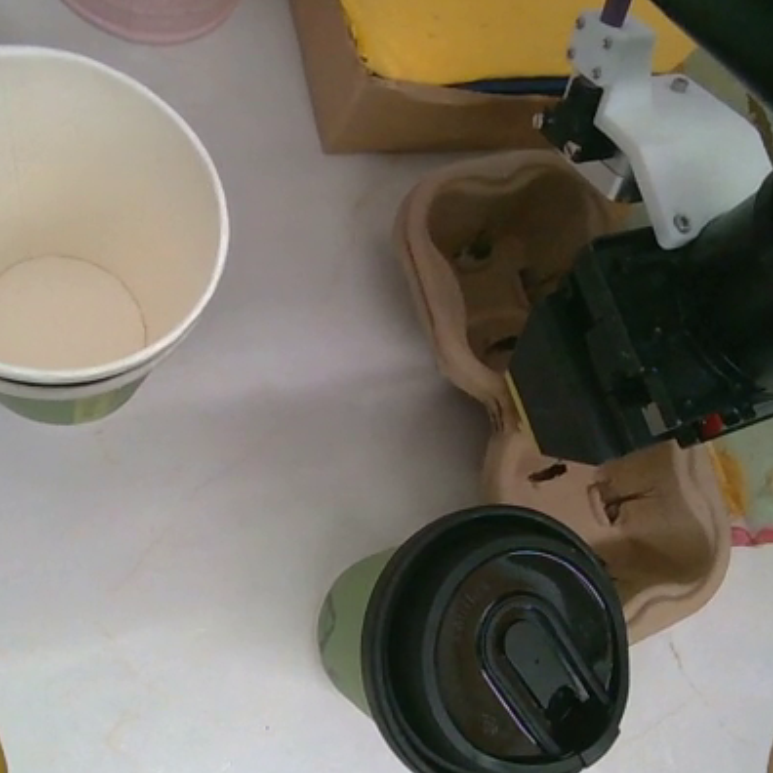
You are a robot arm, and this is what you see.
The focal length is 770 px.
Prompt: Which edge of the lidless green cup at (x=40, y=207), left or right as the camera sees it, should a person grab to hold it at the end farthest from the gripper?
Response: left

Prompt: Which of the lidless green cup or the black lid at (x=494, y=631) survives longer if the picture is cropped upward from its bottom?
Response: the lidless green cup

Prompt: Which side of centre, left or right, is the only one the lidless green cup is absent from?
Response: right

